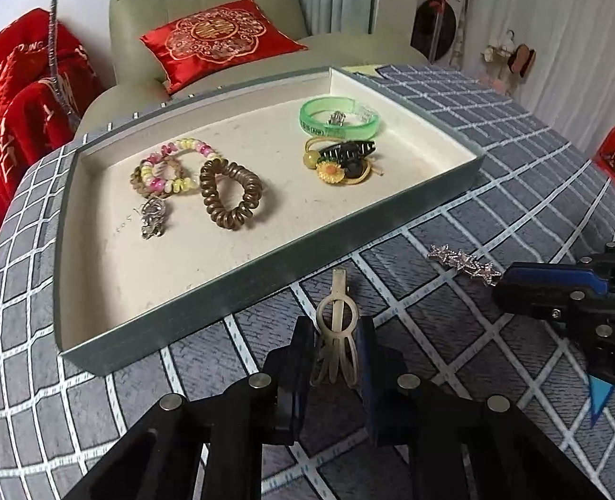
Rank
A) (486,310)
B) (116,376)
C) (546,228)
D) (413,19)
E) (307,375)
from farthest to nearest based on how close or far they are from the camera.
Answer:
(413,19) > (546,228) > (486,310) > (116,376) > (307,375)

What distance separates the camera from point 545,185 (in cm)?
22.1

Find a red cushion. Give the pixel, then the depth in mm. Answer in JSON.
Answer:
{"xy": [224, 37], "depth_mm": 660}

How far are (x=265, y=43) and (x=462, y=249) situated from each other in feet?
2.732

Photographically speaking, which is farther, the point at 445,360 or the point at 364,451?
the point at 445,360

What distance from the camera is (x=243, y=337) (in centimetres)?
13.9

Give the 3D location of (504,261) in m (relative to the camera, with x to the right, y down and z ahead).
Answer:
(0.131, 0.008, 0.164)

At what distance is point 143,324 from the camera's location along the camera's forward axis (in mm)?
111

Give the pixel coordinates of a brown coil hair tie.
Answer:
(231, 191)

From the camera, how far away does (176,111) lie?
24.1cm

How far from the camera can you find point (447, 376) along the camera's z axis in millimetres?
121

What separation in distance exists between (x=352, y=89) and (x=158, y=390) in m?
0.317

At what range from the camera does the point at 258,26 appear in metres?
0.711

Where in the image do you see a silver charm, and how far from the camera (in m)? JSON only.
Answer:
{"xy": [152, 217], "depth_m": 0.178}

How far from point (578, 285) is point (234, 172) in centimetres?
21.4

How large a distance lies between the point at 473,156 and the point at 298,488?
239 mm

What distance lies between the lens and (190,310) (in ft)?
0.406

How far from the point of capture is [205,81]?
0.626m

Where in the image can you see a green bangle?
(340,118)

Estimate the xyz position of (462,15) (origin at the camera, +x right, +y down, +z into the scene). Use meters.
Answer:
(1.091, -1.753, 1.415)

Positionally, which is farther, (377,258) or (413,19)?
(413,19)

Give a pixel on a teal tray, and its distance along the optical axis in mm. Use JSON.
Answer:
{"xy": [285, 258], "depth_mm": 135}

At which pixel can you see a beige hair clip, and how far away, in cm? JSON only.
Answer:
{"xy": [337, 319], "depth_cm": 13.3}
